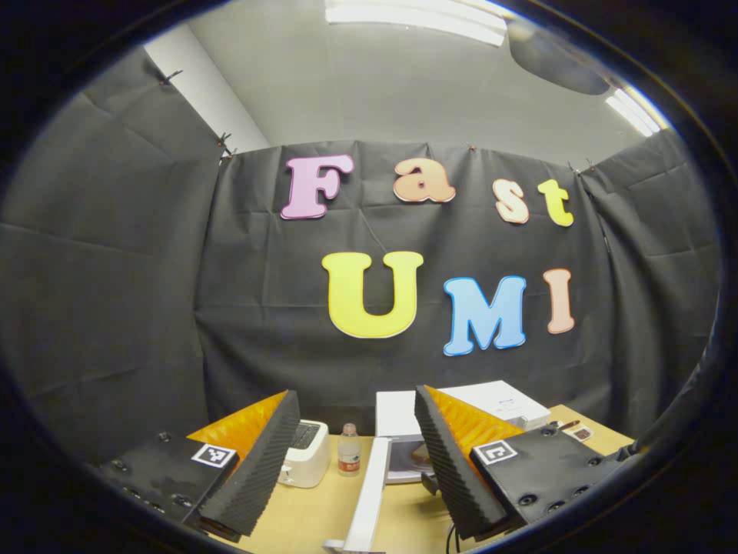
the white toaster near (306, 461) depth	0.40 m
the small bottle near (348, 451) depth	0.50 m
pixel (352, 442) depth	0.51 m
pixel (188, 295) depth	0.74 m
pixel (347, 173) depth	1.02 m
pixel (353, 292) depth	0.84 m
